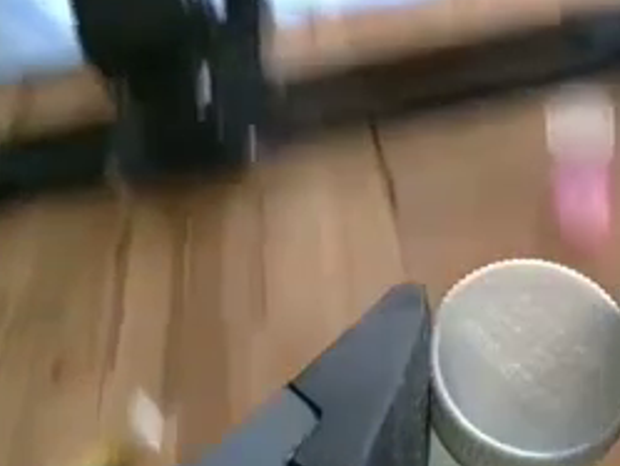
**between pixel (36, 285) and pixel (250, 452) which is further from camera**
pixel (36, 285)

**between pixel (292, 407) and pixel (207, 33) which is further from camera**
pixel (207, 33)

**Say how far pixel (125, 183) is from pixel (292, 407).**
594 mm

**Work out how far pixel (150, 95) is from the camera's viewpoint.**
617 mm

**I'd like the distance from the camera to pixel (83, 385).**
546 mm

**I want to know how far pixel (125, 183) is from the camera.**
648 mm

